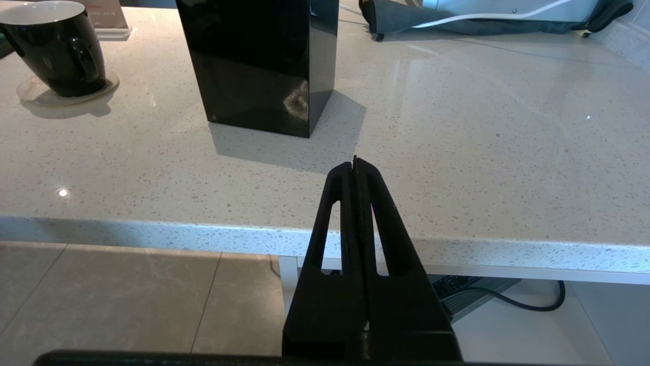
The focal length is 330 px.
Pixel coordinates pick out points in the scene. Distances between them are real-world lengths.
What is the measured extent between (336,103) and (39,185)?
32.2 cm

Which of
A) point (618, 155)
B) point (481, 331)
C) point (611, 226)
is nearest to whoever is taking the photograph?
point (611, 226)

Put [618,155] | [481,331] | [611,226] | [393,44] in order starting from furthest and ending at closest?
[481,331] → [393,44] → [618,155] → [611,226]

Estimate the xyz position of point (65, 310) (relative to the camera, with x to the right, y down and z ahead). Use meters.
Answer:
(-0.875, 0.418, 1.076)

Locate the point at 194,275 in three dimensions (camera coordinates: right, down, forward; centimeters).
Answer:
(-47.4, 32.3, 115.9)

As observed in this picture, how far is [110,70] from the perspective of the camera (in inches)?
18.58

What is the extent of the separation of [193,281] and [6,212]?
36.94 inches

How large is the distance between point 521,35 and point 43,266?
64.20 inches

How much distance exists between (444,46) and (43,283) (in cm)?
146.0

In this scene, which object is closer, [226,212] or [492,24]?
[226,212]

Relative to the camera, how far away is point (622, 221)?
274 mm

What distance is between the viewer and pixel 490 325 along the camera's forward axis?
40.72 inches

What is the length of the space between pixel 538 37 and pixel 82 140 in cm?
76.1

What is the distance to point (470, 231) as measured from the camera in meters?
0.26

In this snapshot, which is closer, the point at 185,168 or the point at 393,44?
the point at 185,168

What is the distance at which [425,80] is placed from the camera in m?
0.47

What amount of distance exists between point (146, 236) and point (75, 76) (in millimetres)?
268

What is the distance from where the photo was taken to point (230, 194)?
0.969 feet

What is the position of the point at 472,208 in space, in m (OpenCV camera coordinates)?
(0.127, 0.020, 0.282)

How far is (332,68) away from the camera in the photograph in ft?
1.31

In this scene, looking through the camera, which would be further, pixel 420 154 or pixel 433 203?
pixel 420 154

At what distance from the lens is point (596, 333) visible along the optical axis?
1.03 metres

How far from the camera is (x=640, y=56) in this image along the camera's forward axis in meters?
0.52
